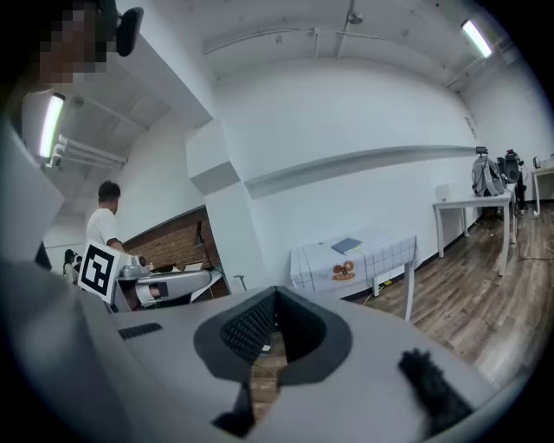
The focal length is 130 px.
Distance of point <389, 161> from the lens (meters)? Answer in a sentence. Point <389, 161> lies at roughly 1.095 m from the camera.
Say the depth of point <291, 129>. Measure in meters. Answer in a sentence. Point <291, 129> is at a depth of 1.024 m.
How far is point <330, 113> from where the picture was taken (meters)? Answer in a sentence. The z-distance from the camera to point <330, 113> is 1.001 m.
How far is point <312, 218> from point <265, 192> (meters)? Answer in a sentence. The estimated distance from point <265, 192> to point <312, 218> is 0.497 m.
